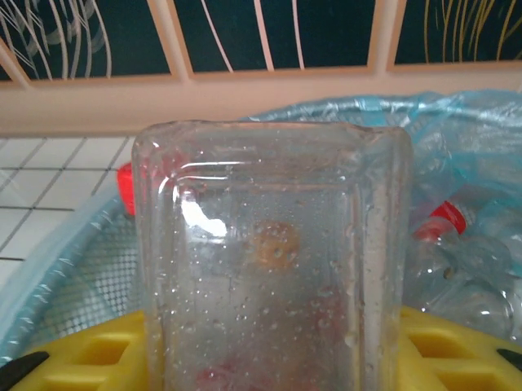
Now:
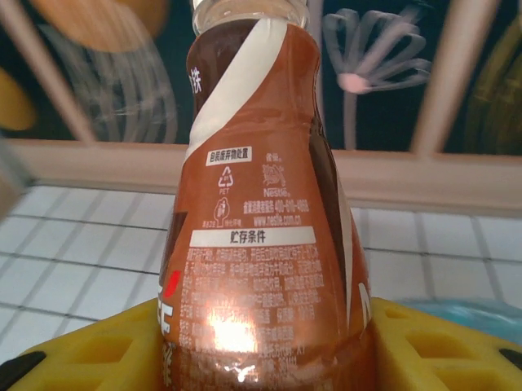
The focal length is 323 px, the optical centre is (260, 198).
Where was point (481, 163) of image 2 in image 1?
[440, 73]
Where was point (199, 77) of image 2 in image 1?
out of view
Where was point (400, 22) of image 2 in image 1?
out of view
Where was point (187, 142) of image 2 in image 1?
[128, 74]
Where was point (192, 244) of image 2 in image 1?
out of view
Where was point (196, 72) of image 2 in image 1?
out of view
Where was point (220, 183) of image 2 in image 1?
out of view
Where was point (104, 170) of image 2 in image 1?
[46, 117]
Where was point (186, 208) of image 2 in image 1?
moved
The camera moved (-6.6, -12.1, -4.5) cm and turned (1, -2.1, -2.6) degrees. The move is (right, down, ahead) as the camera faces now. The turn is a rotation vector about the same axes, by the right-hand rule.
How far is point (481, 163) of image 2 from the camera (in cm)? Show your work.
In image 1: (440, 73)
Lens distortion: small
Without the rotation = (440, 73) rotated by (-1, 2.1, 2.6) degrees = (460, 85)
Shift in y = 85 − 163 = -78 px
Pixels from centre = 85 − 198 = -113 px
Depth = (focal length × move down − pixels from centre × move ahead) ÷ shift = (323 × (-12.1) − (-113) × (-4.5)) ÷ (-78) = (-3908.3 − 508.5) ÷ (-78) = -4416.8 ÷ (-78) = 56.6 cm
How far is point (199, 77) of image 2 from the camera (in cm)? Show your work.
In image 1: out of view, so can't triangulate
Depth by eye ≈ 8.7 cm
